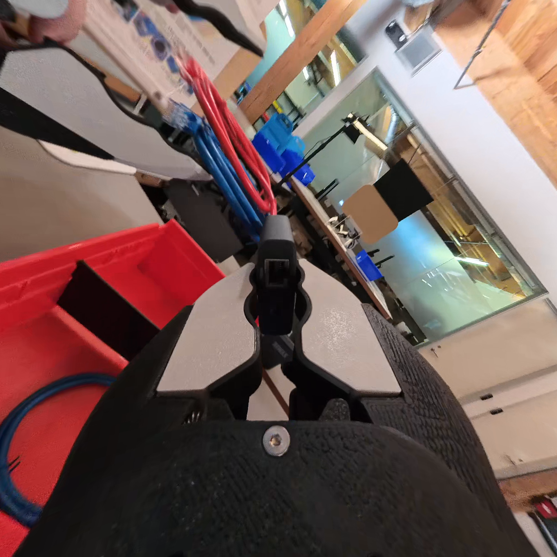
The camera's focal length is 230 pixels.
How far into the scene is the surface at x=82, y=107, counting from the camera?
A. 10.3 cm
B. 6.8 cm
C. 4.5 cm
A
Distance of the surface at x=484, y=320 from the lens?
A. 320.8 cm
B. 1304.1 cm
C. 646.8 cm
A
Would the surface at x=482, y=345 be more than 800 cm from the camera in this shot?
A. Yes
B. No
B
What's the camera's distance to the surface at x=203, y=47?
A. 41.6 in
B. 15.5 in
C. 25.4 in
B
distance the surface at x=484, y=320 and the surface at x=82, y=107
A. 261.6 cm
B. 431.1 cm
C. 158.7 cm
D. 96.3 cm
B
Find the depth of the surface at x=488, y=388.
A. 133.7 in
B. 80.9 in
A
